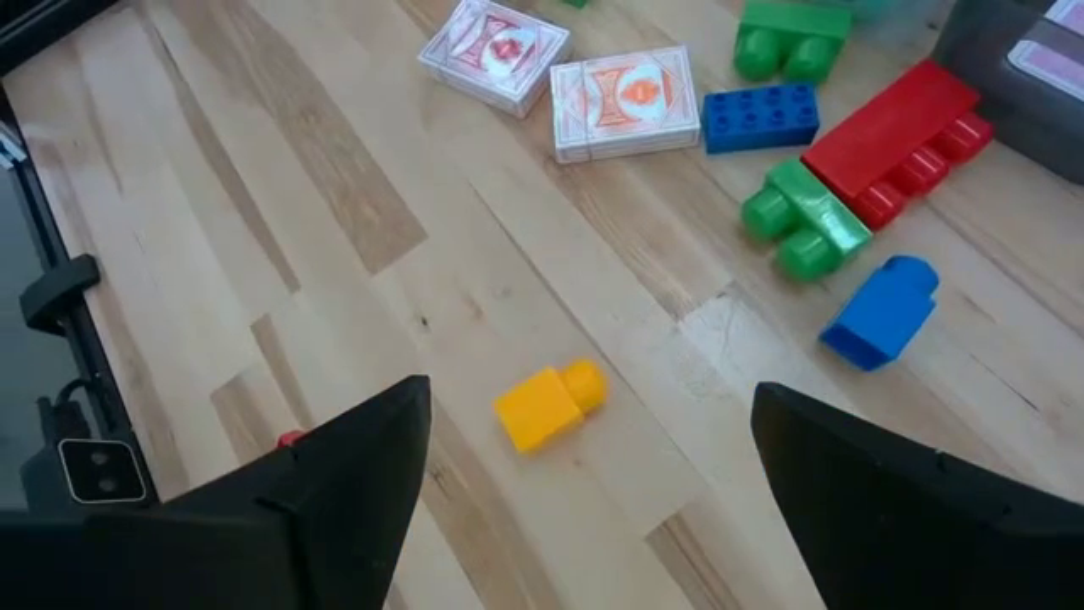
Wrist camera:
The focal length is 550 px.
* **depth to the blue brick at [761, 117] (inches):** 13.1
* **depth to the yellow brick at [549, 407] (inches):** 11.3
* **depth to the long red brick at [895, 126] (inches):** 11.9
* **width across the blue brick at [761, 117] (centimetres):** 3.7
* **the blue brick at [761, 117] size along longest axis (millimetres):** 67
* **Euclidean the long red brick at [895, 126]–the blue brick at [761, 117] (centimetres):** 7.1
